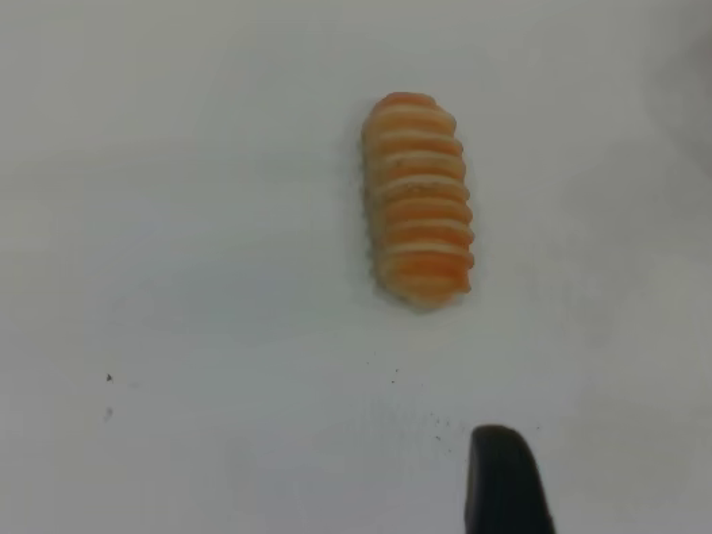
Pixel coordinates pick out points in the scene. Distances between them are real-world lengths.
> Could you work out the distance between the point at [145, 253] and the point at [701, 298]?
about 35.1cm
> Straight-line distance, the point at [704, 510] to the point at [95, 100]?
about 45.3cm
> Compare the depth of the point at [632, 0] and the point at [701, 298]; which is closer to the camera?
the point at [701, 298]
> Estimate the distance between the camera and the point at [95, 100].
about 55.3cm
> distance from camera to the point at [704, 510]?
about 47.3cm
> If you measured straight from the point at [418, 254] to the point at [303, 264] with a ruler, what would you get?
about 7.7cm
